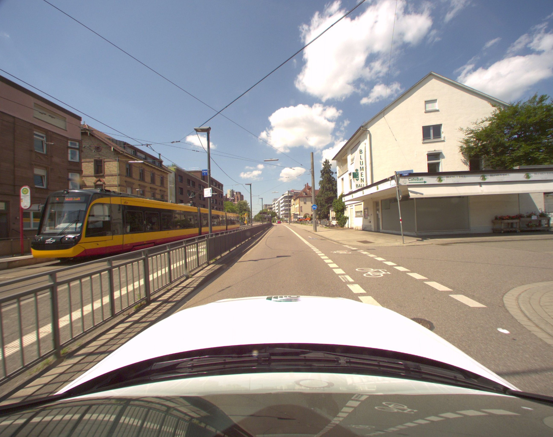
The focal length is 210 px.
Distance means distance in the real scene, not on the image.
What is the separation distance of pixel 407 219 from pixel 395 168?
703 cm

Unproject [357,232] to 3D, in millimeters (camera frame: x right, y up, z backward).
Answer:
(7454, -1399, -19883)

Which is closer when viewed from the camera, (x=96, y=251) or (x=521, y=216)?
(x=96, y=251)

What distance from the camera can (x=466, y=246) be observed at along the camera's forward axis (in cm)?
903

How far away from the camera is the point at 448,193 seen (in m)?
11.0

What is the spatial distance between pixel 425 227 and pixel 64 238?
62.5ft

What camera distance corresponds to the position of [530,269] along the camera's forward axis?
17.2 feet

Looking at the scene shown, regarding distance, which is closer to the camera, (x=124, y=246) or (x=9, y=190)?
(x=124, y=246)

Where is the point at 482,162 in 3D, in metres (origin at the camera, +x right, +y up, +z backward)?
(17.32, 4.58, -17.69)

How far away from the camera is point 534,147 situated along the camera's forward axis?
1382cm

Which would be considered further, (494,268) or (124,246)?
(124,246)

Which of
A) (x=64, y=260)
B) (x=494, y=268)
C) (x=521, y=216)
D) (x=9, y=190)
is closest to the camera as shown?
(x=494, y=268)

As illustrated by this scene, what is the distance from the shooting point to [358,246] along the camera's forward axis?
10.8m

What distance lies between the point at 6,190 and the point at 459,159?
39137 mm

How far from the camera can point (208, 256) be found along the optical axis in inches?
259

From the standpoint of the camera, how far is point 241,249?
1004cm

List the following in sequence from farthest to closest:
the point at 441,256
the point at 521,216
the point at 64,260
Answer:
1. the point at 521,216
2. the point at 64,260
3. the point at 441,256

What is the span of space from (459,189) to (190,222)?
68.8ft

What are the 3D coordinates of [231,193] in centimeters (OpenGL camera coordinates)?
(-1190, 572, -5067)

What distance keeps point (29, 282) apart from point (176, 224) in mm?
15367

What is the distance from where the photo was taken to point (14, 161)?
60.0 ft

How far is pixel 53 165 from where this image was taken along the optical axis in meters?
21.4

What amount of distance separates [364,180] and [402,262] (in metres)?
14.4
